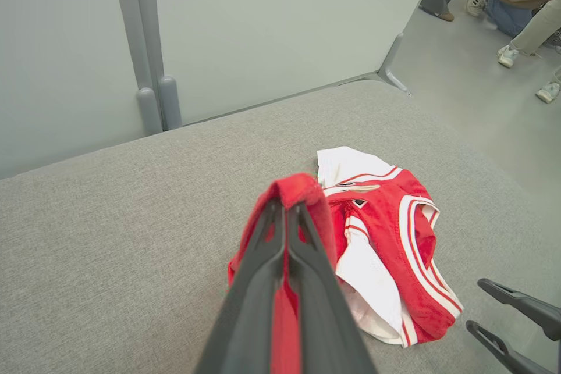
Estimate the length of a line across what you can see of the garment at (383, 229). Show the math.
Real size ≈ 22.9 cm
Edges: (365, 153), (412, 344)
Apparent size = √((412 - 365)² + (344 - 153)²) = 197 px
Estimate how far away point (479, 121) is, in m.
1.29
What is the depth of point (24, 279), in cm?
24.4
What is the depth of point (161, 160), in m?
0.36
